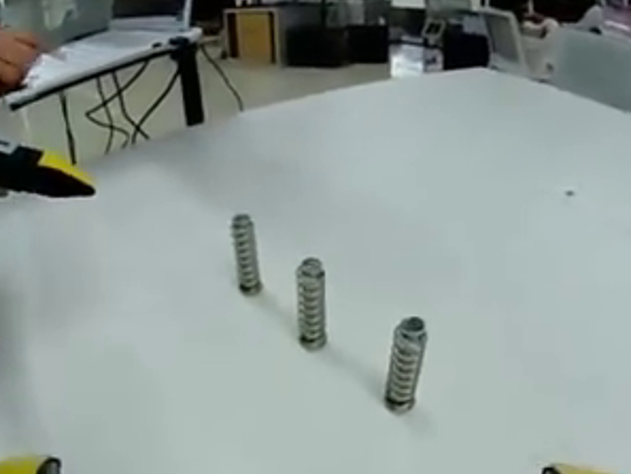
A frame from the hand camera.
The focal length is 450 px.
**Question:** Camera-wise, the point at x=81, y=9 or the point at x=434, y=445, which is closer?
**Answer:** the point at x=434, y=445

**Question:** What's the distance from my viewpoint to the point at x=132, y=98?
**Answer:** 3.82 metres

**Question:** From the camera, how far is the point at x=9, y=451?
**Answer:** 0.19 metres

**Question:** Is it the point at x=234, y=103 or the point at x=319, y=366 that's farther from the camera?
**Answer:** the point at x=234, y=103

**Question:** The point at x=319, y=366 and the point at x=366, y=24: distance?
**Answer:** 5.68 metres

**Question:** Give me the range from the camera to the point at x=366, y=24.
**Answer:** 5.18 metres

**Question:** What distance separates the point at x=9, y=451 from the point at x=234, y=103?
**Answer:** 3.86 metres

